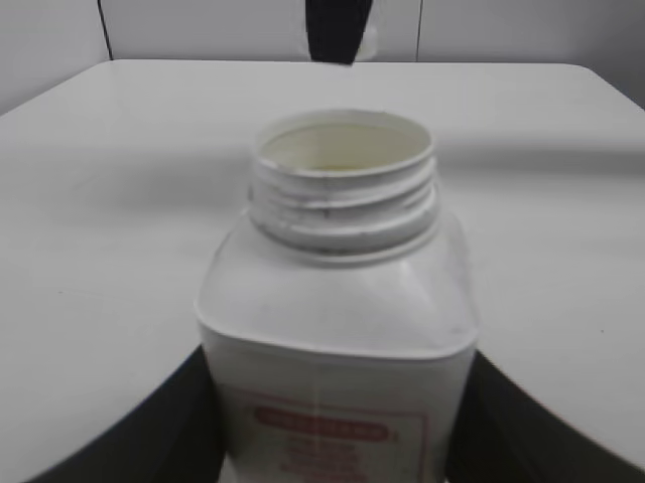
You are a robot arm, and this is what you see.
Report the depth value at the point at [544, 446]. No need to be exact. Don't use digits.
Seventy-three millimetres
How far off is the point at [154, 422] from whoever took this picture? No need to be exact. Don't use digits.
Eighty-one millimetres
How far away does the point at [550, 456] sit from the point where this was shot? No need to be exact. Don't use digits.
Seventy-one millimetres
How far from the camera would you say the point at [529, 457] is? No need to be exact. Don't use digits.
Seventy-one millimetres
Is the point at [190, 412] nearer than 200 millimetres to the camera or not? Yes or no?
Yes
